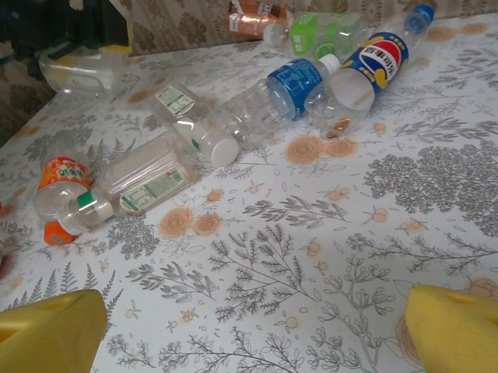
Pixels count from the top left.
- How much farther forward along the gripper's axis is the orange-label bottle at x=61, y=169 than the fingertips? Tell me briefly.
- 301 mm forward.
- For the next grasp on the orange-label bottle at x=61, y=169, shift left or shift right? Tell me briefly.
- Confirmed: left.
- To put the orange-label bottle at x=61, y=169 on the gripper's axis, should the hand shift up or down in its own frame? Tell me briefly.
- The gripper should go down.
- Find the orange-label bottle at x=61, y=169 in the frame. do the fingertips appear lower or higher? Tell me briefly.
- In the frame, the fingertips appear lower than the orange-label bottle at x=61, y=169.
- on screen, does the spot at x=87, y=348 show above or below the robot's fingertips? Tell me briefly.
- The spot at x=87, y=348 appears below the robot's fingertips in the picture.
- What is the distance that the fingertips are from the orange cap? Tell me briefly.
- Roughly 356 mm.
